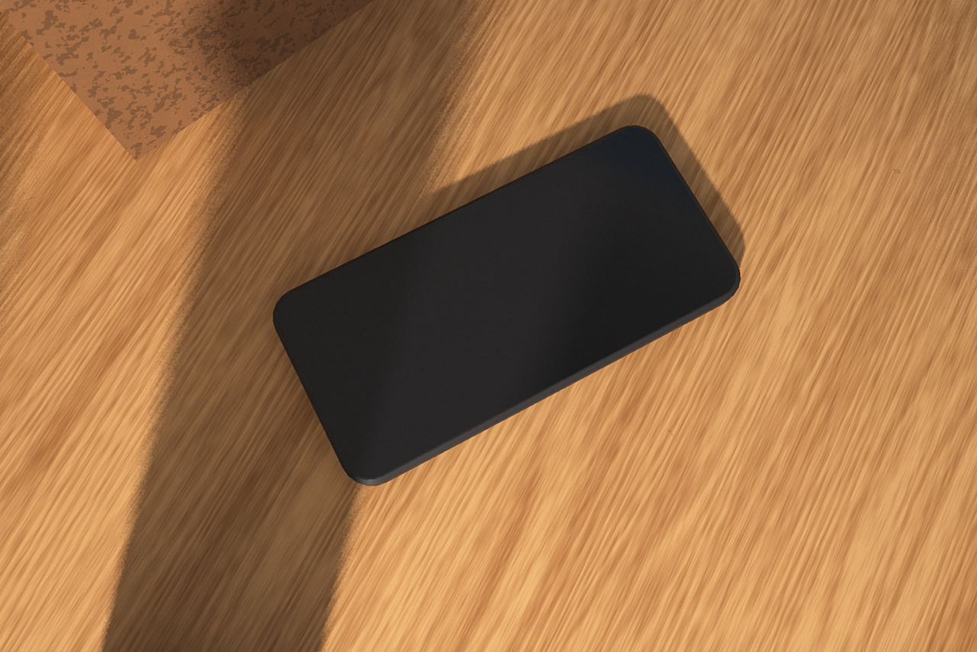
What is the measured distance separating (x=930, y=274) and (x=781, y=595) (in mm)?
119

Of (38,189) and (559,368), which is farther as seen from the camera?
(38,189)

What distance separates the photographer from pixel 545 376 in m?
0.269

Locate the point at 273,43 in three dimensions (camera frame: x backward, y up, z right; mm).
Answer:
(-291, 96, -73)

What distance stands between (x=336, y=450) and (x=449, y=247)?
0.074 m

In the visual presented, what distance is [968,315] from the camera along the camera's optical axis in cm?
28.4

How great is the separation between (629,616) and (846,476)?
82 mm

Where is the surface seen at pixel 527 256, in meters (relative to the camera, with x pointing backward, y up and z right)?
(-0.279, 0.023, 0.013)

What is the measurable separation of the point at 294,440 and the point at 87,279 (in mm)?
89

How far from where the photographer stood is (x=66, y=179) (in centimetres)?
29.2

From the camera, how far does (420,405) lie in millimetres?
267

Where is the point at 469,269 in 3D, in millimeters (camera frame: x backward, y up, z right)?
(-277, 18, -6)

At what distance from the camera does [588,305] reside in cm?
27.5

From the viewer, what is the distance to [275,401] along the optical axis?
275mm

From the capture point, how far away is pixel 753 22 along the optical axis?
31.0 cm

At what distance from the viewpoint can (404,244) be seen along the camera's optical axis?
0.279 metres

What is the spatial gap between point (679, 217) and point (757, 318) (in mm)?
42

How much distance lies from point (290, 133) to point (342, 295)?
0.213 feet

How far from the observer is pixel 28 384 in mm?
275
